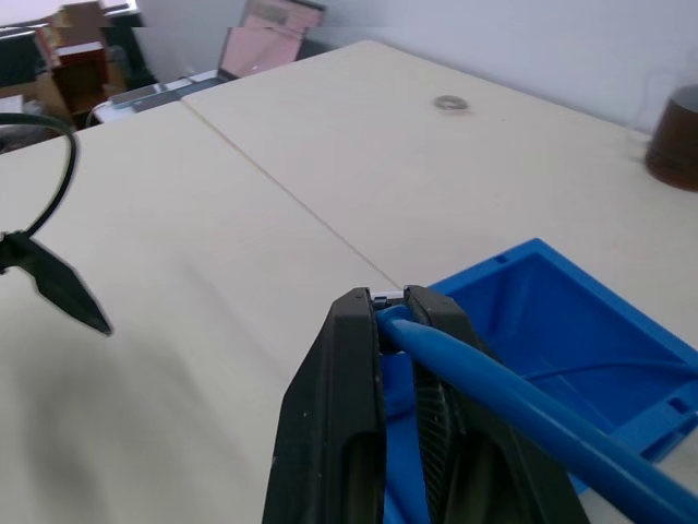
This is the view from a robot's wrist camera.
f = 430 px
Input: what is the distance from camera to point (383, 211) minus the distance to point (651, 360)
[m] A rough figure will do. Leave out the unit.
Output: 0.22
Input: what is the distance from camera to point (279, 214) minus the distance to point (200, 296)
[m] A rough figure will do. Leave out the unit.
Output: 0.07
Input: what is the distance from camera to point (604, 292) minus the distance to point (455, 347)
[m] A rough figure will do. Leave out the unit.
Output: 0.16
Input: Give an estimate of the distance between point (383, 211) and point (651, 360). [m] A rough figure will do. Leave out the unit.
Output: 0.26
Input: What's the as-the-crow-flies distance from point (279, 214) to point (455, 347)? [m] A rough figure will do. Leave out the unit.
Output: 0.38
Input: How far is point (44, 293) from me, looking through this camera? [m] A rough figure will do. Leave out the unit.
Output: 0.24
